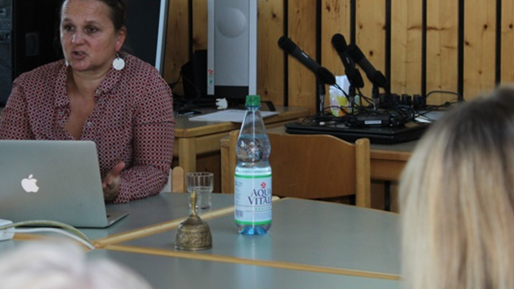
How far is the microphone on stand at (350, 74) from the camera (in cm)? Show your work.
Endpoints: (333, 35), (354, 105)
True span ~ 29.0 cm
Span in the image = sqrt((354 - 333)**2 + (105 - 35)**2) = 73 px
Focal length ~ 1880 px
Depth = focal length * true span / span in the image = 1880 * 29.0 / 73 = 746.8 cm
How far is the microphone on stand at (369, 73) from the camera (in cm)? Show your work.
Endpoints: (348, 44), (379, 104)
True span ~ 27.6 cm
Span in the image = sqrt((379 - 348)**2 + (104 - 44)**2) = 68 px
Depth = focal length * true span / span in the image = 1880 * 27.6 / 68 = 763.1 cm
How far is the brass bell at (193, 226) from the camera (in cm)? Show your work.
Endpoints: (193, 190), (193, 251)
True span ~ 13.4 cm
Span in the image = 251 - 190 = 61 px
Depth = focal length * true span / span in the image = 1880 * 13.4 / 61 = 413.0 cm
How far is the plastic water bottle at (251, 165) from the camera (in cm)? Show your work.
Endpoints: (253, 94), (252, 235)
True span ~ 31.8 cm
Span in the image = sqrt((253 - 252)**2 + (235 - 94)**2) = 141 px
Depth = focal length * true span / span in the image = 1880 * 31.8 / 141 = 424.0 cm
